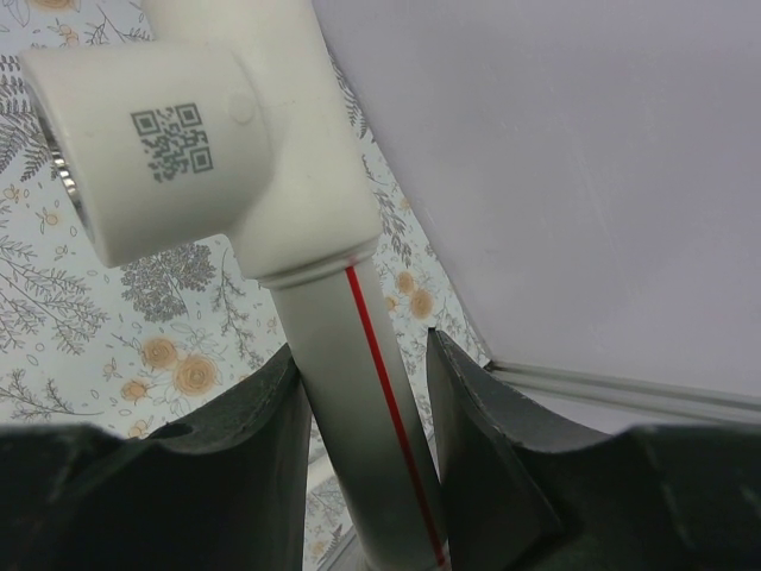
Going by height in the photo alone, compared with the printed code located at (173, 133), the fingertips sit lower.
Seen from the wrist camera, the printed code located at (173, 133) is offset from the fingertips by 3.1 cm left.
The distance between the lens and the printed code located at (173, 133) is 7.4 cm.
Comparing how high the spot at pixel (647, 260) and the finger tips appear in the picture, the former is higher.
